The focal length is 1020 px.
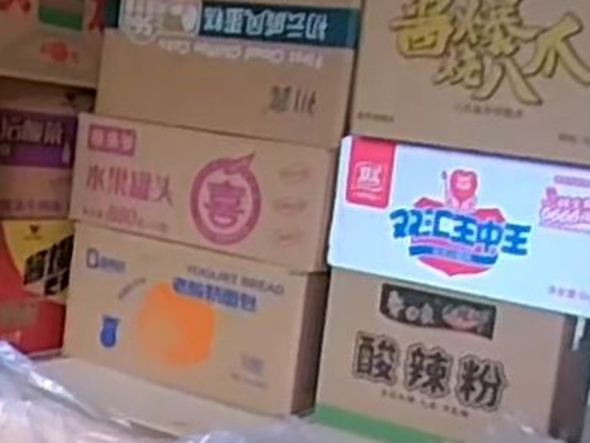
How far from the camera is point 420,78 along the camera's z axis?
140.0cm

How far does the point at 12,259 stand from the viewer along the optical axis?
162.7 centimetres

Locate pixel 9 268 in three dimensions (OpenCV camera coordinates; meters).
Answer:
(-0.456, 0.075, 1.618)

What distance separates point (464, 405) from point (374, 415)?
0.14 metres

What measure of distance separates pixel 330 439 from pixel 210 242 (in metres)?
0.37

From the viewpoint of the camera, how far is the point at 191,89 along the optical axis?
1.66 meters

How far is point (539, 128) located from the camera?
1.32 metres

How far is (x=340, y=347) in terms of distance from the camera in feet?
4.97

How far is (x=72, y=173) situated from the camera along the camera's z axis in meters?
1.72

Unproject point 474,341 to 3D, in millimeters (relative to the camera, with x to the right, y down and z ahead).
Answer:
(253, 170, 1427)

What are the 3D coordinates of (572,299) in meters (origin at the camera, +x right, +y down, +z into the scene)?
(0.366, 0.103, 1.343)

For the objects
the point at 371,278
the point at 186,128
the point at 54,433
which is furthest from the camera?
the point at 186,128

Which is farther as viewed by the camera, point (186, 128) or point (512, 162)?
point (186, 128)

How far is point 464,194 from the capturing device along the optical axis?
139.0cm

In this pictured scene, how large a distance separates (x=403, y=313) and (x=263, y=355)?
22.2 cm

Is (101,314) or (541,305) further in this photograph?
(101,314)

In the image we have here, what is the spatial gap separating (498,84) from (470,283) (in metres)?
0.27

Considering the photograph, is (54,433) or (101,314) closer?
(54,433)

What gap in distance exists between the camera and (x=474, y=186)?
1381mm

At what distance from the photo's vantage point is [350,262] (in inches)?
58.69

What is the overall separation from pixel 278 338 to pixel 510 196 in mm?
409

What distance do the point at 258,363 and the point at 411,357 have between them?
0.23 meters

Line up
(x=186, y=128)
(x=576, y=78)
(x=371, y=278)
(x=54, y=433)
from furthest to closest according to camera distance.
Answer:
1. (x=186, y=128)
2. (x=371, y=278)
3. (x=576, y=78)
4. (x=54, y=433)
